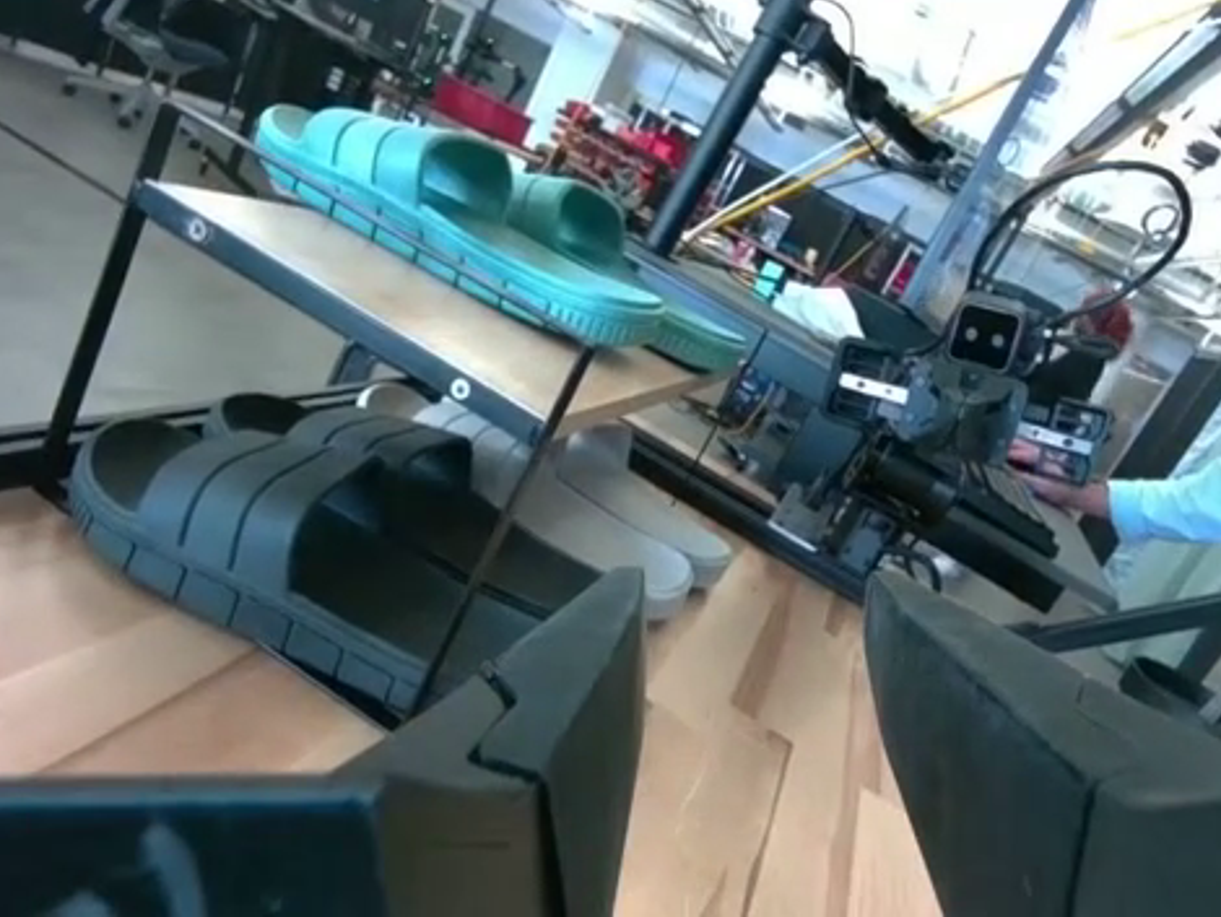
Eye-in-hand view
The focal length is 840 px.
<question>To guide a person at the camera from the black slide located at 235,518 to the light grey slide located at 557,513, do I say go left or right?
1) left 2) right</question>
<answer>2)</answer>
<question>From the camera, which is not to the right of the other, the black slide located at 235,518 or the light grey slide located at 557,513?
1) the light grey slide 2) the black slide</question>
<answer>2)</answer>
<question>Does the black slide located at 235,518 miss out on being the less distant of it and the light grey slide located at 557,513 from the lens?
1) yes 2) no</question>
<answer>2)</answer>
